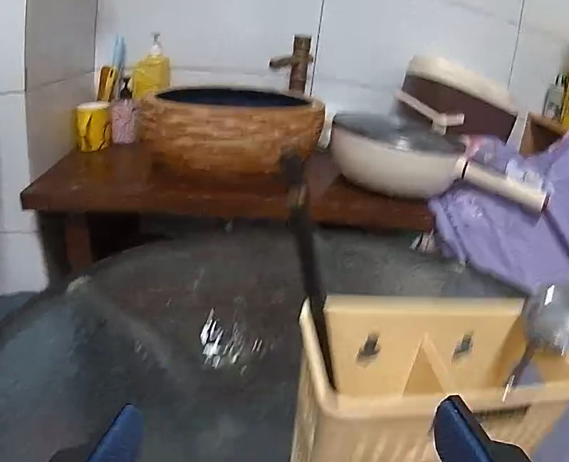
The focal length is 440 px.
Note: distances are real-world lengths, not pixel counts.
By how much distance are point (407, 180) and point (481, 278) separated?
0.265m

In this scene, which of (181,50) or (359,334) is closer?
(359,334)

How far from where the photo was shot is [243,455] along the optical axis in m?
0.295

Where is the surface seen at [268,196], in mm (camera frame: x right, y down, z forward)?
(-28, -63, 780)

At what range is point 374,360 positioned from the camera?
22.7 cm

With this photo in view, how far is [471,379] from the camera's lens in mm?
240

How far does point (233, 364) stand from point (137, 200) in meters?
0.459

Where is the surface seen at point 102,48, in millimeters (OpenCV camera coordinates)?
(-487, -507, 1044)

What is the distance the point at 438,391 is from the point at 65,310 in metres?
0.387

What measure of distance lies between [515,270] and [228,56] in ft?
2.835

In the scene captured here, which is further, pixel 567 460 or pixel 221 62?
pixel 221 62

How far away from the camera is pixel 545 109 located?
119.2cm

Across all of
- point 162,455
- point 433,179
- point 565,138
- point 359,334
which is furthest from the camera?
point 565,138

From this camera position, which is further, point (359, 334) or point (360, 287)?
point (360, 287)

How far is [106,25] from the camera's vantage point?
40.12 inches

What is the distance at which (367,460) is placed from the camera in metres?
0.169

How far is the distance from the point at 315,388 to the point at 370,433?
29 mm

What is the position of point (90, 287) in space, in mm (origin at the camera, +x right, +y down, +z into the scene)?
(-228, 61, 473)

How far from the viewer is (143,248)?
0.570 m

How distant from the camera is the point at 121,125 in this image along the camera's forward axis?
3.275 ft

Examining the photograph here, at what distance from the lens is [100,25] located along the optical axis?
1016 mm

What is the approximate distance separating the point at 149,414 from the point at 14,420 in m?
0.119

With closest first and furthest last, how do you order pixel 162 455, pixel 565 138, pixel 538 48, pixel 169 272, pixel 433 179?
pixel 162 455, pixel 169 272, pixel 433 179, pixel 565 138, pixel 538 48
